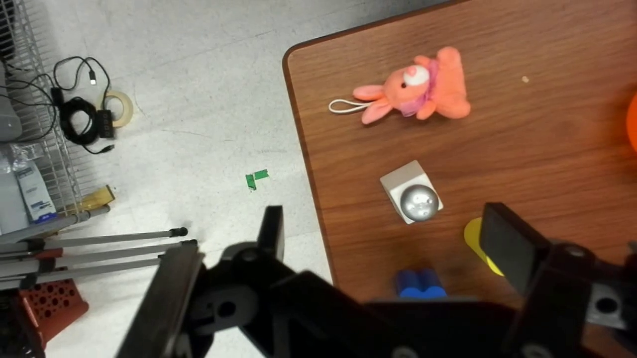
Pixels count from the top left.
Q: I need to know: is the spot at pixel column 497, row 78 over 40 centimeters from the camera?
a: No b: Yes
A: a
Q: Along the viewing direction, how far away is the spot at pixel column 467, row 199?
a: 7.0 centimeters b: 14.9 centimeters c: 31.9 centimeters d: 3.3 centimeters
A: c
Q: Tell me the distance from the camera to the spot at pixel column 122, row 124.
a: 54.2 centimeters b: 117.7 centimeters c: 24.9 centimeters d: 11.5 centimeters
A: b
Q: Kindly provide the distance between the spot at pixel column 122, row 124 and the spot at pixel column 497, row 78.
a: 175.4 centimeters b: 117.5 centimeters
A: b
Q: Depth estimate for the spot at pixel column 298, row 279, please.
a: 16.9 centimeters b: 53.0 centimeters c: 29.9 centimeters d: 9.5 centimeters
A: d
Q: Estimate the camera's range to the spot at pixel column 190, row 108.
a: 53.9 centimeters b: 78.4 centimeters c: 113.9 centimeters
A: c
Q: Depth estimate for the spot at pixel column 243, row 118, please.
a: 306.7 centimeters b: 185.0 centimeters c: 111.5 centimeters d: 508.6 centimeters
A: c
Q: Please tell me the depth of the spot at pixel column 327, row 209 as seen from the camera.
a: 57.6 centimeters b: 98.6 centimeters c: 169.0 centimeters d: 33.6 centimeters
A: d
